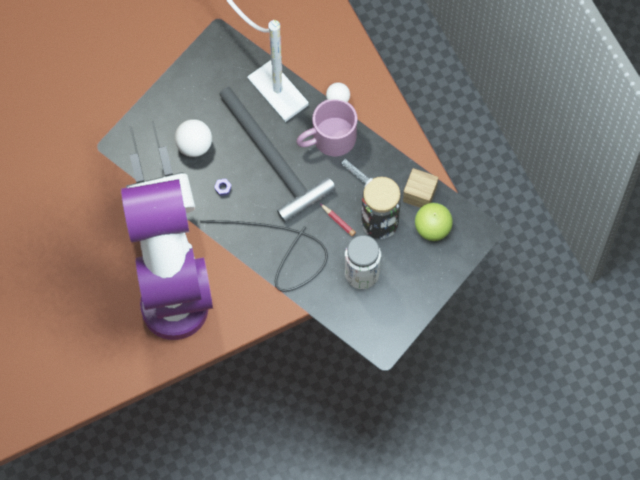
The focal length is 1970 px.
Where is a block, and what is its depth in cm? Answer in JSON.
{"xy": [420, 188], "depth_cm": 350.0}
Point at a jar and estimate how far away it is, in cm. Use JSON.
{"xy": [362, 262], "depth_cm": 337.2}
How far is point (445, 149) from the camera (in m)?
4.272
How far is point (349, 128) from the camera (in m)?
3.592
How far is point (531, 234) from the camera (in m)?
4.199
